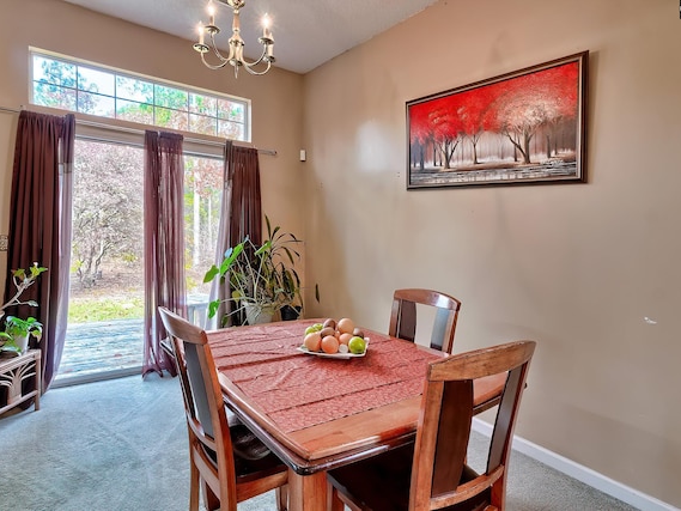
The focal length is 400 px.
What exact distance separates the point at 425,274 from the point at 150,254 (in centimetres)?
232

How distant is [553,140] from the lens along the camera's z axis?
2.24 meters

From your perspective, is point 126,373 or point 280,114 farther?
point 280,114

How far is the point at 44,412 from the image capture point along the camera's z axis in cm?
276

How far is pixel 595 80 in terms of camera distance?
83.0 inches

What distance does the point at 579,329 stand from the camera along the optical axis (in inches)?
86.7

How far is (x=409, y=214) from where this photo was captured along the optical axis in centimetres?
314

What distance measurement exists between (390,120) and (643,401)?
2493mm

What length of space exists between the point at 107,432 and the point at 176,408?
0.47m

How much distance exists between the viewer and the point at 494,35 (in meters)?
2.55

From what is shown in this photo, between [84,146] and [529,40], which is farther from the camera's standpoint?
[84,146]

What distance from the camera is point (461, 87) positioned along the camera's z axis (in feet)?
8.85

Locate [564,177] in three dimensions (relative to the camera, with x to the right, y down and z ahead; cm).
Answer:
(123, -43, 221)

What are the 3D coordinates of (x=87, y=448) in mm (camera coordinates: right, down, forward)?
(-1499, 1143, 2322)

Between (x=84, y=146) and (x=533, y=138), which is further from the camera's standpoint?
(x=84, y=146)

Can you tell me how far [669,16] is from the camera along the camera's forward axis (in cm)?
186

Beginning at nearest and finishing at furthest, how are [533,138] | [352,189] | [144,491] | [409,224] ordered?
[144,491], [533,138], [409,224], [352,189]

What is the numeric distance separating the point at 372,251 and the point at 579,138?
1.80 m

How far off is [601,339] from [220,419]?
197 centimetres

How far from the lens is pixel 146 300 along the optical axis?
3398 millimetres

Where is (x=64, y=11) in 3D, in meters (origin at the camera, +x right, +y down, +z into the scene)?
(-2.15, -1.90, 3.04)

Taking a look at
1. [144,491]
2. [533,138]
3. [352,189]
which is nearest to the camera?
[144,491]

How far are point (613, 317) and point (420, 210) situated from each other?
1.43 m
